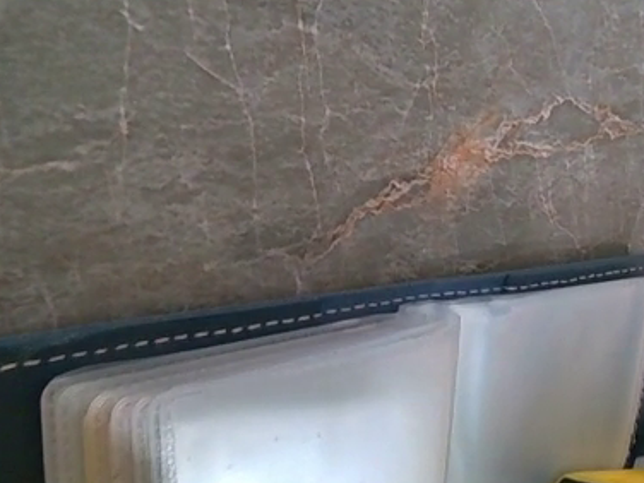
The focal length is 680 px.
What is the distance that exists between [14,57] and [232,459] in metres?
0.063

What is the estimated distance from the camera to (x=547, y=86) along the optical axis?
0.137 m

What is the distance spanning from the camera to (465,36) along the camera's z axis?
12.4cm

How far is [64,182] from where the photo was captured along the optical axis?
0.093 m

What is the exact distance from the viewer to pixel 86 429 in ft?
0.306

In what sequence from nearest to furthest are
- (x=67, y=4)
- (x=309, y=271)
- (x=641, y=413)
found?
(x=67, y=4) → (x=309, y=271) → (x=641, y=413)

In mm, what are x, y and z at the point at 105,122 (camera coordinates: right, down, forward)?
(-30, -16, 95)

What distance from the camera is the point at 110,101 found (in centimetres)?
9.4

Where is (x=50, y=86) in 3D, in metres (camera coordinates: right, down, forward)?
(-0.035, -0.020, 0.090)

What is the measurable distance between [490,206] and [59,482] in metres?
0.093

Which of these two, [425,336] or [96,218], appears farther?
[425,336]

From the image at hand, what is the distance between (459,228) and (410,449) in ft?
0.144

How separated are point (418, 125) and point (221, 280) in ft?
0.148

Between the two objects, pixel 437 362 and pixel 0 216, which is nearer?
pixel 0 216

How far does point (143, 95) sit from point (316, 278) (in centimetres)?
4.2

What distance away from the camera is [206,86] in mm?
101

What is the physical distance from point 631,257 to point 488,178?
0.054 m

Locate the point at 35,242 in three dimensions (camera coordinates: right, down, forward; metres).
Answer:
(-0.039, 0.000, 0.092)

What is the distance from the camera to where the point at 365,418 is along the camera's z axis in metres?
0.114

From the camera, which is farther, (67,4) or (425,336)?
(425,336)

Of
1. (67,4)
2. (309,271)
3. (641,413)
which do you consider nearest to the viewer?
(67,4)

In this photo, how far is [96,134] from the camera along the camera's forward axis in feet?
0.309

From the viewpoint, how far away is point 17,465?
0.095 metres
